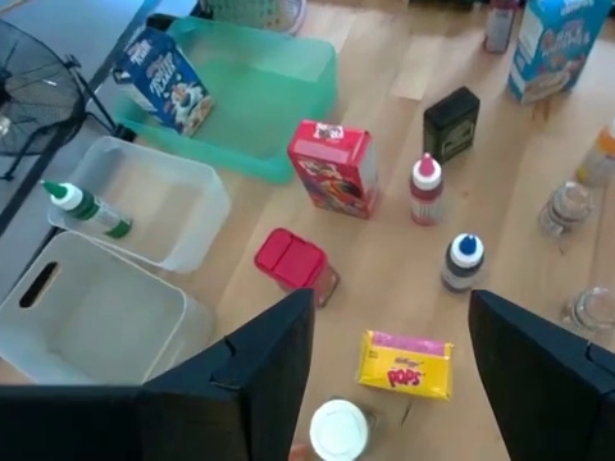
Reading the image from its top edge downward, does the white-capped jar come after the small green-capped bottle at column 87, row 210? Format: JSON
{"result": "yes"}
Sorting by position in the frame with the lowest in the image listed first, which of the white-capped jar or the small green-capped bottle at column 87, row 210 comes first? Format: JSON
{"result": "the white-capped jar"}
